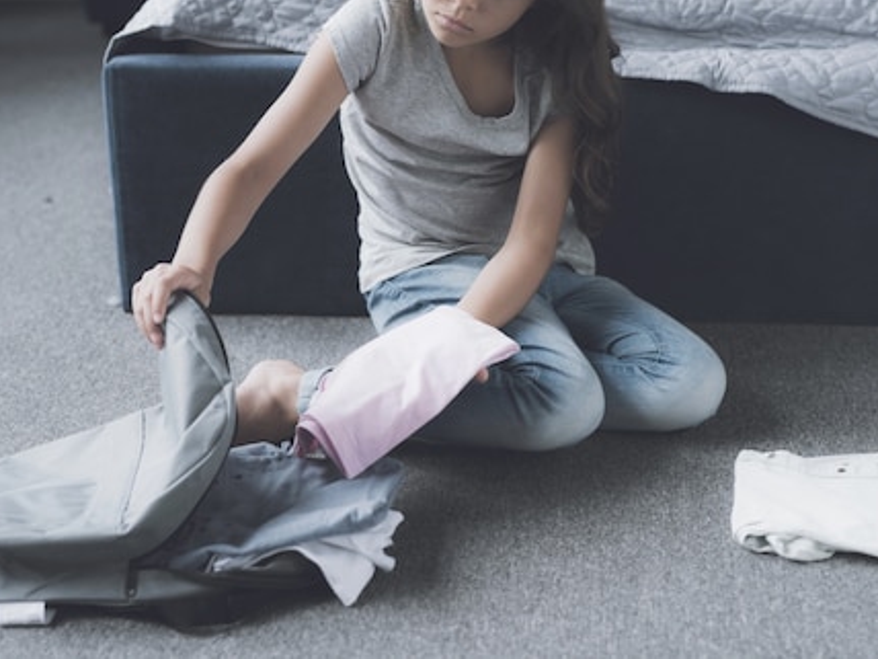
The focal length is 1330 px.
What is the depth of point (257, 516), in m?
1.131
